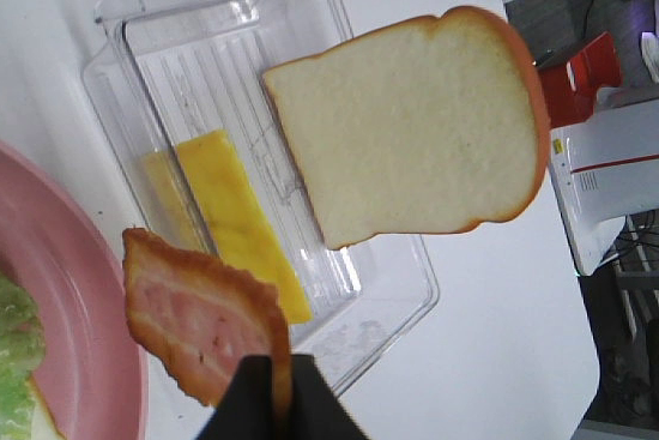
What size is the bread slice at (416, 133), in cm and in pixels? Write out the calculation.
Real span: about 12.9 cm
Edge pixels: (301, 172), (541, 92)
Span in the image = sqrt((541 - 301)^2 + (172 - 92)^2) = 253 px
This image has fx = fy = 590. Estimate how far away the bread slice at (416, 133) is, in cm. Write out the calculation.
Distance = focal length * real span / span in the image = 590 * 12.9 / 253 = 30.1 cm
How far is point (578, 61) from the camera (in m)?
1.556
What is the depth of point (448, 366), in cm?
42.7
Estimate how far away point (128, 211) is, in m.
0.269
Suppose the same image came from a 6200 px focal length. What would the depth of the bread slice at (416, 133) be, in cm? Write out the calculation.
Distance = focal length * real span / span in the image = 6200 * 12.9 / 253 = 316.1 cm
